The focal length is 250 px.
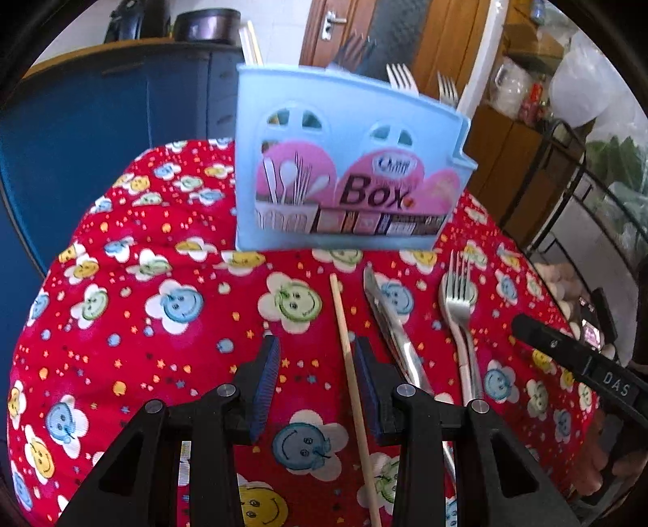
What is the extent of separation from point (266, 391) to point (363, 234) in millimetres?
141

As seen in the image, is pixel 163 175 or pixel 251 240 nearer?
pixel 251 240

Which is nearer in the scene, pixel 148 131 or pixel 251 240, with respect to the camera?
pixel 251 240

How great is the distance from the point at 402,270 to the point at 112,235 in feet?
0.88

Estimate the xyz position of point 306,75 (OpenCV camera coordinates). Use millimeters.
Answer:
(-7, -106, 100)

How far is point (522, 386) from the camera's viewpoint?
13.6cm

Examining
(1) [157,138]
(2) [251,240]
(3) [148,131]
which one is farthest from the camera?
(1) [157,138]

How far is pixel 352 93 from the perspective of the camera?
0.358 feet

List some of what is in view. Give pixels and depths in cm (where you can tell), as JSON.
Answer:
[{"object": "steel fork", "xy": [460, 308], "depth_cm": 17.8}, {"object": "red flowered cloth", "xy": [134, 324], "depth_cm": 12.2}, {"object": "wooden chopstick", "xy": [348, 357]}, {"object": "steel knife", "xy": [391, 328], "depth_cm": 15.6}, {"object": "light blue utensil box", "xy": [344, 174], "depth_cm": 14.7}]

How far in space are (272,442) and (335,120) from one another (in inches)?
6.86

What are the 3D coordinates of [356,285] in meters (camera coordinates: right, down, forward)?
(0.026, 0.005, 0.172)

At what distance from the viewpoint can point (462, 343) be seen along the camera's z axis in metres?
0.15

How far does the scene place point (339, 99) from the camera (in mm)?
111

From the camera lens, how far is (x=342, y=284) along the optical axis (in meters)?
0.17

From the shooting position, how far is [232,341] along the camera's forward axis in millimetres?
135

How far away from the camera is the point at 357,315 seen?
16.0cm

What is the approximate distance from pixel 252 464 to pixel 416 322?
0.456ft

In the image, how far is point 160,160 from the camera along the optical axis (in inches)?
11.06
